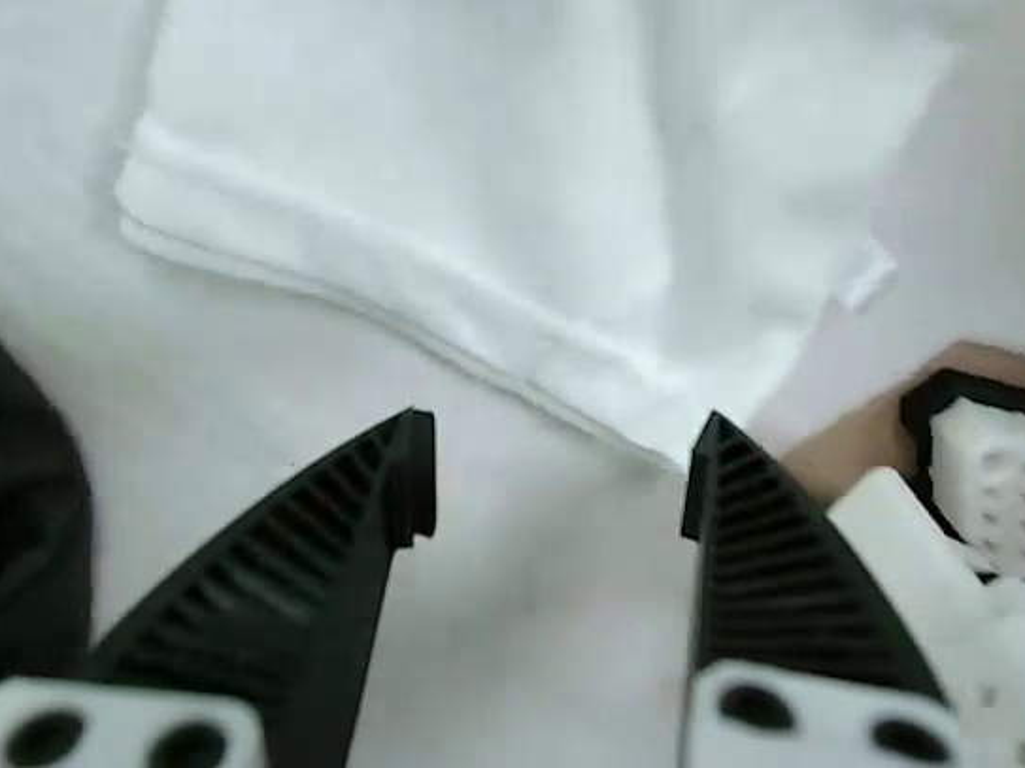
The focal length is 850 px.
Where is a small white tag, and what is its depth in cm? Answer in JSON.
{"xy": [867, 272], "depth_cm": 19.9}
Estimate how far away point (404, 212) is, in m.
0.188
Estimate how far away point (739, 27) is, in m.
0.174
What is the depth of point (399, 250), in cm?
19.2
